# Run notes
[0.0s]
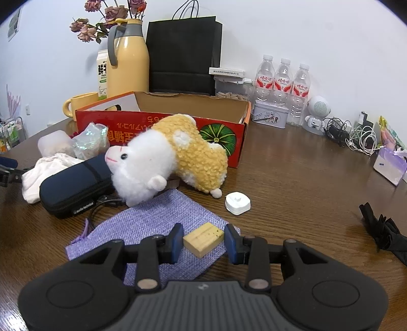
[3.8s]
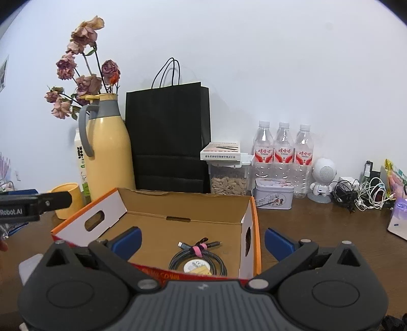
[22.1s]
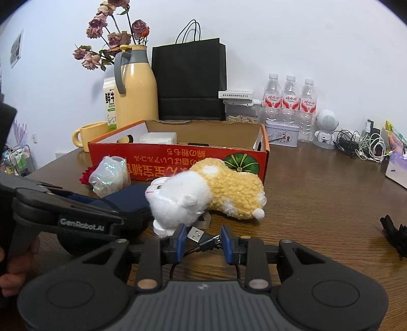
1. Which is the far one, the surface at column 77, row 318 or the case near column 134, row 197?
case near column 134, row 197
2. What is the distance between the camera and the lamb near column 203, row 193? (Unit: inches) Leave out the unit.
7.7
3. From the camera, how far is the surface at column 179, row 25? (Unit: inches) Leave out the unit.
21.1
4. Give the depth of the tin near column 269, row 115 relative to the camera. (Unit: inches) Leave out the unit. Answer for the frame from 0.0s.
19.9
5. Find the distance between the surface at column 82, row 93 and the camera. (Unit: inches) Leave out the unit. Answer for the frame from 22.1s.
31.2
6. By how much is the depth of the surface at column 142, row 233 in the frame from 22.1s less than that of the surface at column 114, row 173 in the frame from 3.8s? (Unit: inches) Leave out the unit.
9.3
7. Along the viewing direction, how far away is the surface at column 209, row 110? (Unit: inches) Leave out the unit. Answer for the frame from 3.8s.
21.8
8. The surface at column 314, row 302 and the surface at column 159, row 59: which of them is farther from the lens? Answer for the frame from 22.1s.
surface at column 159, row 59
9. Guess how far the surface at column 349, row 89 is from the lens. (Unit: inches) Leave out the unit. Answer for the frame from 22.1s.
18.5
